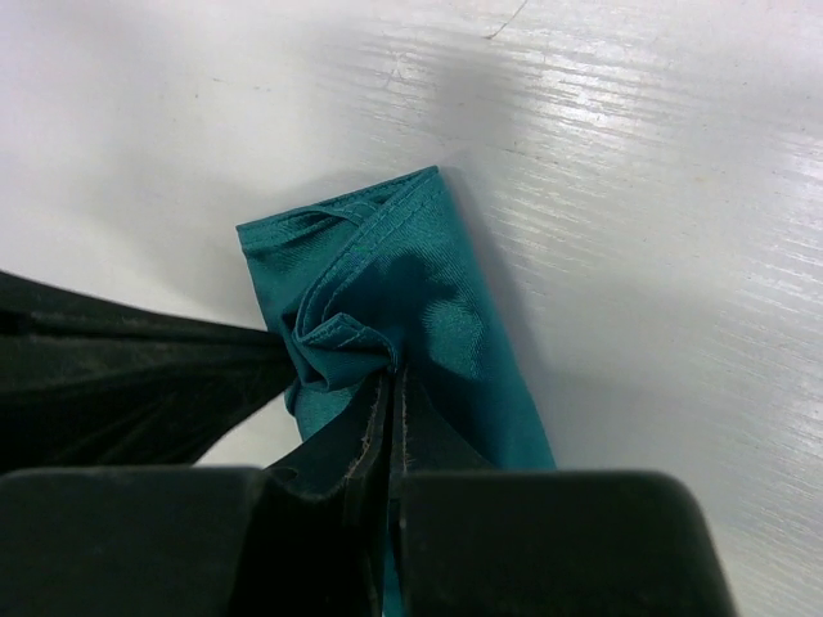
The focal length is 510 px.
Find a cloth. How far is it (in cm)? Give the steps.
Pixel: (367, 277)
Opposite edges: (299, 376), (498, 315)
Apparent size = sqrt((498 - 299)**2 + (376 - 315)**2) = 208 px
Physical size ~ 6.0 cm
Distance = focal length * physical size / apparent size = 510 * 6.0 / 208 = 14.7 cm
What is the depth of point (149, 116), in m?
0.19
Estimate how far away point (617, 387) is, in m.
0.13
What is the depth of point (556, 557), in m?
0.03
